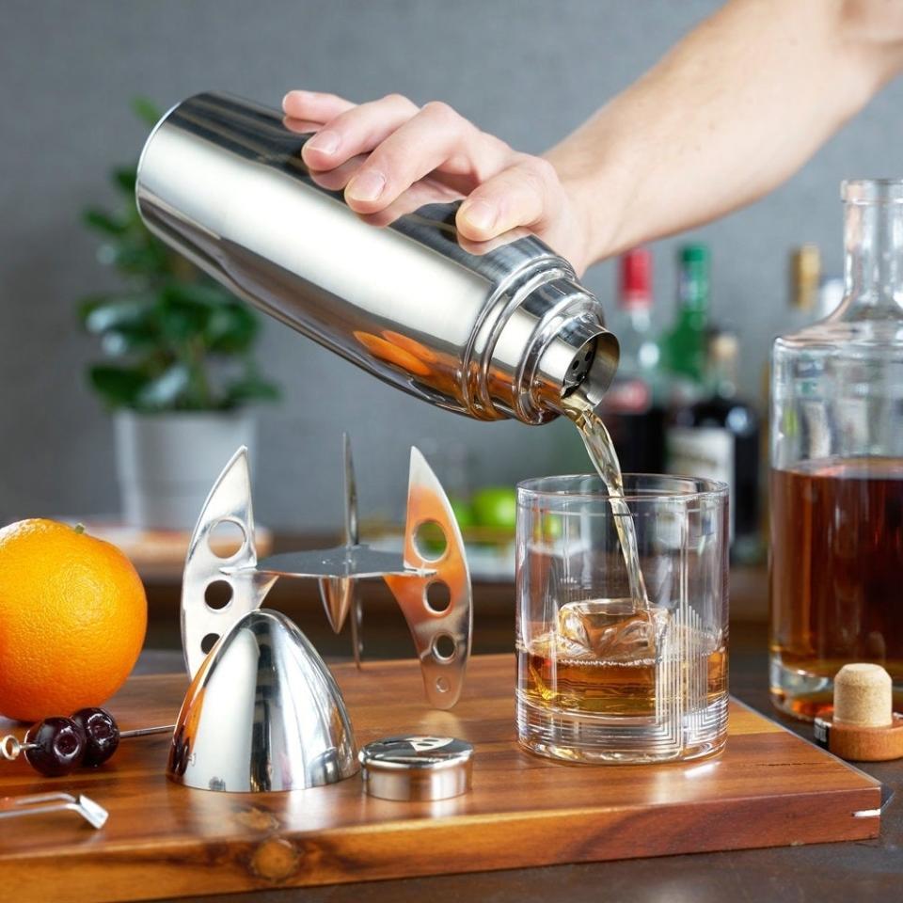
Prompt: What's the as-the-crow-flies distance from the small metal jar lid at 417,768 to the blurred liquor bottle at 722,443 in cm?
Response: 75.5

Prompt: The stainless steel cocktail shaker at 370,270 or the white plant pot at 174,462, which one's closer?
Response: stainless steel cocktail shaker

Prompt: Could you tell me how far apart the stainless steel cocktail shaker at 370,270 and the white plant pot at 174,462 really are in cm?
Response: 76.2

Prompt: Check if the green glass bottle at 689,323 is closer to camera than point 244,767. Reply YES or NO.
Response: NO

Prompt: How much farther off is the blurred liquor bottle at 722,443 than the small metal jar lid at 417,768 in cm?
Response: 71.1

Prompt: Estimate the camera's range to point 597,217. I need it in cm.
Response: 111.8

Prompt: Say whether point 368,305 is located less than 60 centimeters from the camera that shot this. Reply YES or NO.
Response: NO

